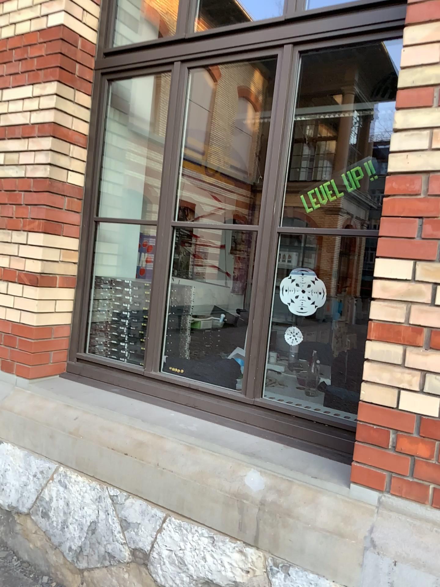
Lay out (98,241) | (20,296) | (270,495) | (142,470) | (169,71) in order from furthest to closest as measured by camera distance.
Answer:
(98,241) → (20,296) → (169,71) → (142,470) → (270,495)

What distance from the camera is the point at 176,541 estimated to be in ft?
6.28

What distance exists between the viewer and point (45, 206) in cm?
258

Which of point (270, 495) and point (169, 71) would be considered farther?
point (169, 71)

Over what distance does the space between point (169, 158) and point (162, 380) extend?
110cm

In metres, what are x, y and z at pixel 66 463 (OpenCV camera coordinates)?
(-0.71, 0.81, 2.25)

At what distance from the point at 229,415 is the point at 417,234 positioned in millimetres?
1130

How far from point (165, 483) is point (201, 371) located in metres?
0.59

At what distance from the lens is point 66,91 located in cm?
259

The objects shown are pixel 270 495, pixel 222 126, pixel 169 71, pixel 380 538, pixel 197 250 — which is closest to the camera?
pixel 380 538

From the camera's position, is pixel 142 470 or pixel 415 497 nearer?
pixel 415 497

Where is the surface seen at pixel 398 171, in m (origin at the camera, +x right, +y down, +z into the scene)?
(0.60, -0.38, 1.62)

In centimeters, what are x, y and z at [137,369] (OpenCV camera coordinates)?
(-42, 43, 253)

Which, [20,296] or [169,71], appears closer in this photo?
[169,71]

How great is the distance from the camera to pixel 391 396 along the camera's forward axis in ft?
5.27

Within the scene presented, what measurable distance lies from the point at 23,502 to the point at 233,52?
2.39 m

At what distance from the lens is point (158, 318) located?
2428 millimetres

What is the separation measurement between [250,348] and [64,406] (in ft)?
3.13

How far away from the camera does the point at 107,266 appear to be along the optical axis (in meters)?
3.07

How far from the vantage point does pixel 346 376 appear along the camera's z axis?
10.4 ft

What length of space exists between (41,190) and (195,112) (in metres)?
2.25

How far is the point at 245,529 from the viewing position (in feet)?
5.81

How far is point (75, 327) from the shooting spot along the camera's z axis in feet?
8.97
